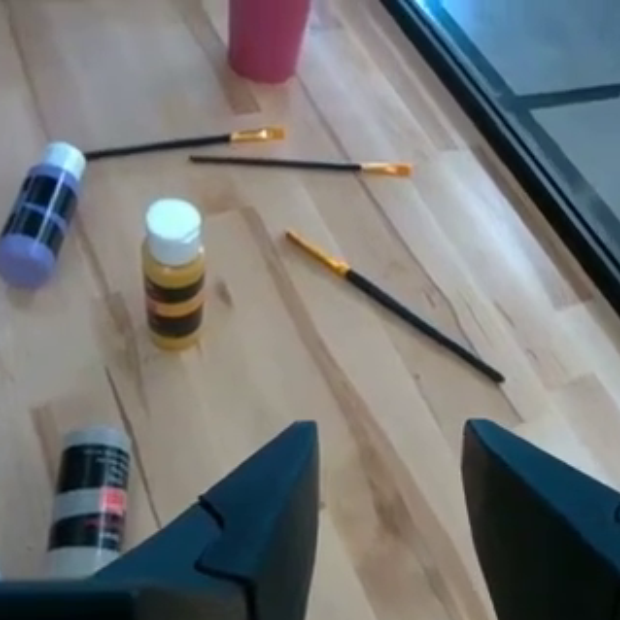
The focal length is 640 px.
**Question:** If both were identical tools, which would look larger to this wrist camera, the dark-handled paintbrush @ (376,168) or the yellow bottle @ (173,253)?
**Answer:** the yellow bottle

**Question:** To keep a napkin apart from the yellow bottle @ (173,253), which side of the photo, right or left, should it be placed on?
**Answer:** right

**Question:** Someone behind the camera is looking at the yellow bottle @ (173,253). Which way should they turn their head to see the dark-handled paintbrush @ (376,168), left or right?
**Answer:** right

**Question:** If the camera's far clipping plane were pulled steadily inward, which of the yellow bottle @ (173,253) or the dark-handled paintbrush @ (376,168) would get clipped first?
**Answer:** the dark-handled paintbrush

